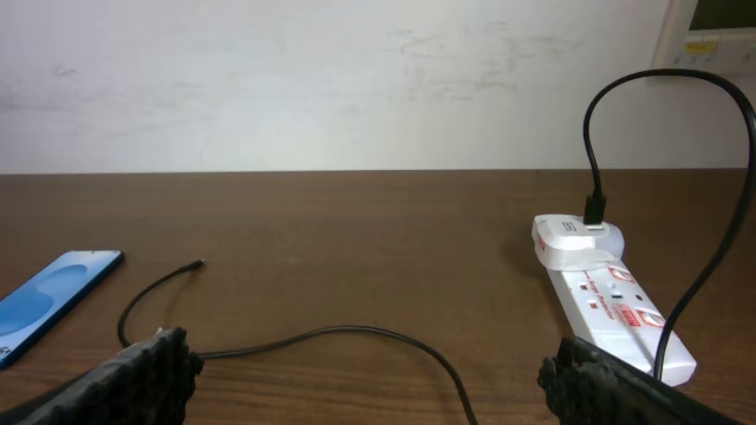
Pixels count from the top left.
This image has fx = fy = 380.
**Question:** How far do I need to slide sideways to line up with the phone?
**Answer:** Left by 0.327 m

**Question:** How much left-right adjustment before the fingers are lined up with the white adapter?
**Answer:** Right by 0.184 m

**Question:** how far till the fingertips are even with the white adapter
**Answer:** Around 0.160 m

